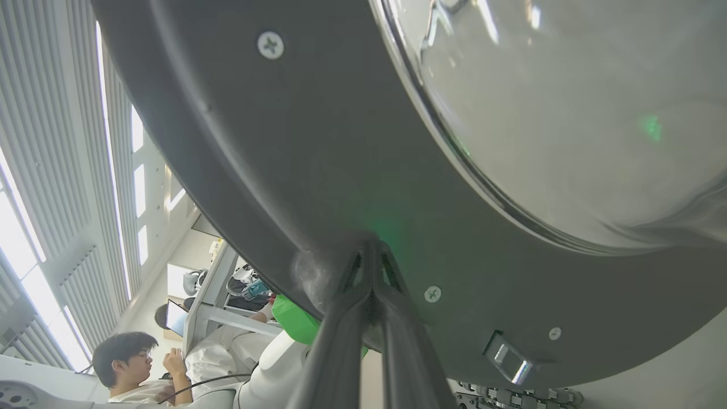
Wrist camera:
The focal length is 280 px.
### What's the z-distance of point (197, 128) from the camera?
The photo places point (197, 128) at a depth of 4.0in.

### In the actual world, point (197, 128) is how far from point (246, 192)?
The actual distance between point (197, 128) and point (246, 192) is close to 1.1in.

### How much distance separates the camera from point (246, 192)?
The camera is separated from point (246, 192) by 4.2in.

